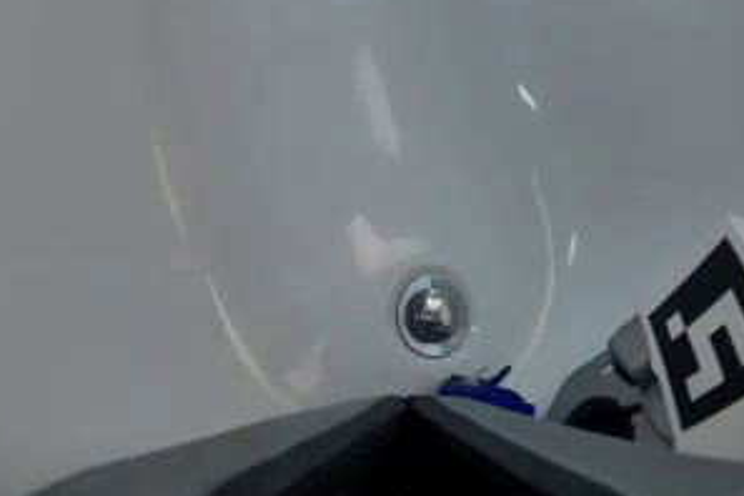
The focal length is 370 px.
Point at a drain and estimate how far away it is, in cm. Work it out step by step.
Location: (437, 321)
Edge pixels: (432, 274), (432, 356)
Size in pixels = 356 - 274 = 82 px
True size ≈ 7.3 cm
Distance from the camera = focal length · true size / size in pixels = 370 · 7.3 / 82 = 32.9 cm
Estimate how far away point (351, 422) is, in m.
0.087
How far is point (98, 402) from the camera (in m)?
0.219
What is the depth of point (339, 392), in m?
0.282
